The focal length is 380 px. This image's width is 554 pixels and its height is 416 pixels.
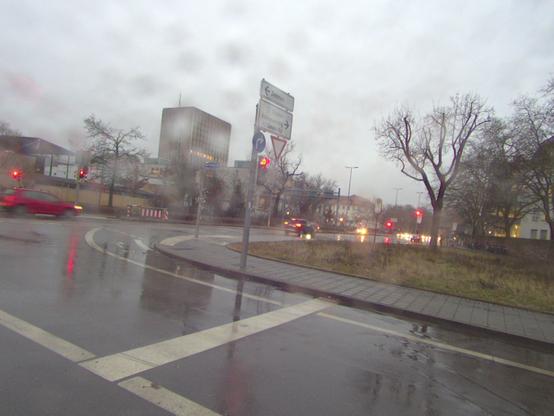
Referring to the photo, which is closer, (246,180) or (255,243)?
(246,180)

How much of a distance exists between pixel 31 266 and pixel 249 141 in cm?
629

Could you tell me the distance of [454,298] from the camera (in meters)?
9.87

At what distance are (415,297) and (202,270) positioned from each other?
5652 millimetres

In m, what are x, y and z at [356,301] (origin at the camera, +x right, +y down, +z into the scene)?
(1.75, 2.00, 8.43)

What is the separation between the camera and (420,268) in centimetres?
1321

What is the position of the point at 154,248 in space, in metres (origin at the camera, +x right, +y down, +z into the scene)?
(-4.44, 1.41, 13.51)

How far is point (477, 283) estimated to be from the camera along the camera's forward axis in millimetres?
11478

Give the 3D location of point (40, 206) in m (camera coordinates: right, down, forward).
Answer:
(-13.37, -0.09, 20.88)

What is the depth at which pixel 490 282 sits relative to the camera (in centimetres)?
1151

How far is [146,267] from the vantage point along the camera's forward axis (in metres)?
9.63

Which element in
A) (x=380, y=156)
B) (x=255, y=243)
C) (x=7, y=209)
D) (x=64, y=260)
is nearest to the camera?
(x=64, y=260)

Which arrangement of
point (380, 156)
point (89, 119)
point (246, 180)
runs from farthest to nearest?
point (89, 119), point (380, 156), point (246, 180)

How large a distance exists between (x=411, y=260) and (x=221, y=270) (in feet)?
28.7

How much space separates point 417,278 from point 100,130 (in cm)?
5065

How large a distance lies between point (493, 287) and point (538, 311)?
6.58 feet

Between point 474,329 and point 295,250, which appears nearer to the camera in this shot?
point 474,329

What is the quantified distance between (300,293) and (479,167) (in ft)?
150

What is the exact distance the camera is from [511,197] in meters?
46.5

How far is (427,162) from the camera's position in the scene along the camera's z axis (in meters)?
25.4

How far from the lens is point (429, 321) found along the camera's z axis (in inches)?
304

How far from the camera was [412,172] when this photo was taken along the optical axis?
25.0 meters

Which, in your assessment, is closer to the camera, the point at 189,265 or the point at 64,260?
the point at 64,260
